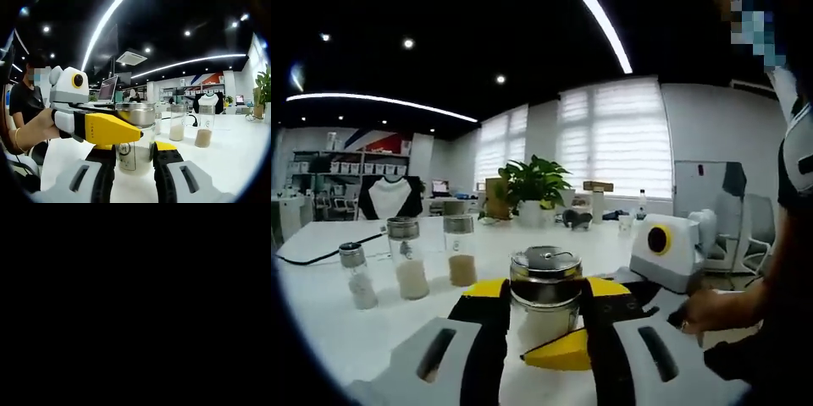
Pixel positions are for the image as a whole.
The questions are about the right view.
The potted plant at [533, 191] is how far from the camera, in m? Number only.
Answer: 0.885
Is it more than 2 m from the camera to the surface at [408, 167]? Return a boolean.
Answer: True
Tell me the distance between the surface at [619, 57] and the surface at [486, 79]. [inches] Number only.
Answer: 90.9
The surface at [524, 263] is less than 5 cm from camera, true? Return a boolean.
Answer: False
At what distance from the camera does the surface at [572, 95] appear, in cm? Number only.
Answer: 256.7
